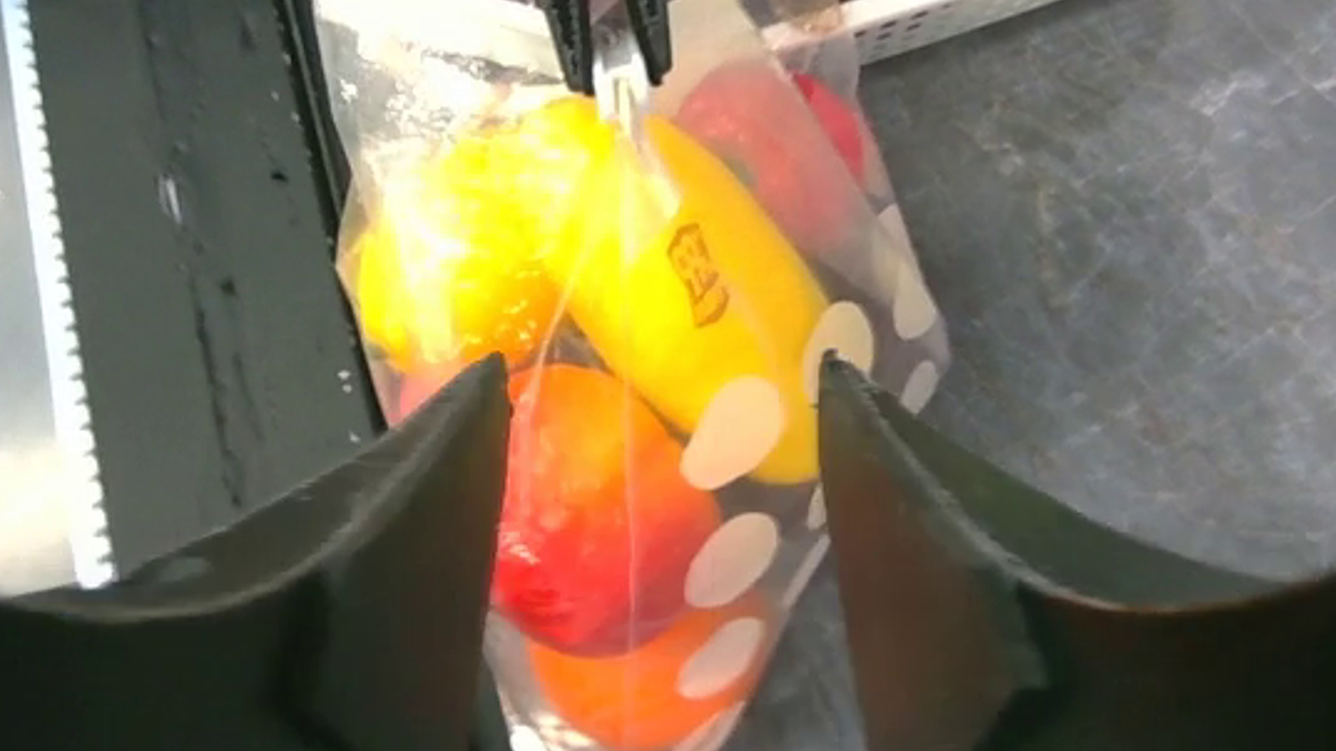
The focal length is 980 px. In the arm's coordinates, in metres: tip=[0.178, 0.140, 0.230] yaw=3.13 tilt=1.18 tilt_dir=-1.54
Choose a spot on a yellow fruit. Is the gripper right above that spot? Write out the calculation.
Yellow fruit: at (692, 297)
Going straight down, the gripper lands at: (698, 447)
Offset right in the image ≈ 0.002 m
Offset up in the image ≈ 0.028 m
Image right, in the arm's axes = (cos(yaw), sin(yaw)) = (cos(3.13), sin(3.13)) = (-1.000, 0.012)
Image up, in the arm's axes = (-sin(yaw), cos(yaw)) = (-0.012, -1.000)
Move = offset right × image right + offset up × image up = 0.002 × (-1.000, 0.012) + 0.028 × (-0.012, -1.000) = (-0.002, -0.028) m
Target = tip + move = (0.178, 0.140) + (-0.002, -0.028) = (0.176, 0.112) m
Distance to move = √((-0.002)² + (-0.028)²) = 0.028 m
Lined up (within 0.02 m)? 0.028 ≥ 0.02, so no
